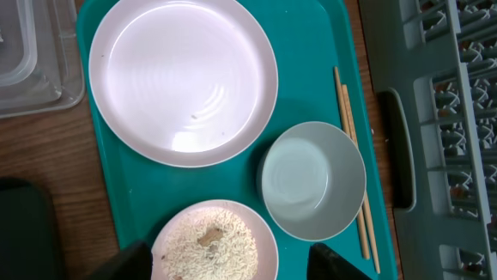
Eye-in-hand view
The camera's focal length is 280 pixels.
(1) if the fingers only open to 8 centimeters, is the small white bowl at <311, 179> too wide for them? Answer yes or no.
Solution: yes
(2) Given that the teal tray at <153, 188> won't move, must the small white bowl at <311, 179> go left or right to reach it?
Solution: left
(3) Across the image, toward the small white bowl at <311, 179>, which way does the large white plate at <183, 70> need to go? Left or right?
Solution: right
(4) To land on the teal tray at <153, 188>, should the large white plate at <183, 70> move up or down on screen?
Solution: down
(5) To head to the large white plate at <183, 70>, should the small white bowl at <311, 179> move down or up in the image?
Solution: up
